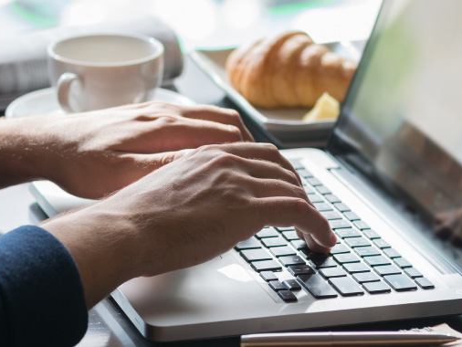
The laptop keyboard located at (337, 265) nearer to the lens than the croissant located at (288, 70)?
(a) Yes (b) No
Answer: a
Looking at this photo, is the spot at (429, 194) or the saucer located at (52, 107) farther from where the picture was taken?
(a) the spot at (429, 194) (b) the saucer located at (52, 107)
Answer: b
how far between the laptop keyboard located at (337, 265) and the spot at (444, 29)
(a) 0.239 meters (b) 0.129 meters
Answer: a
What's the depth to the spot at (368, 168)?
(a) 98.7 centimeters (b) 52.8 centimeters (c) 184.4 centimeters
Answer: a
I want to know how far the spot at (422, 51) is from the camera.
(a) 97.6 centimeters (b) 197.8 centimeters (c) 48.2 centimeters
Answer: a
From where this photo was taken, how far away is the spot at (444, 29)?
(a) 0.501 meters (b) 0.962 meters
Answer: b
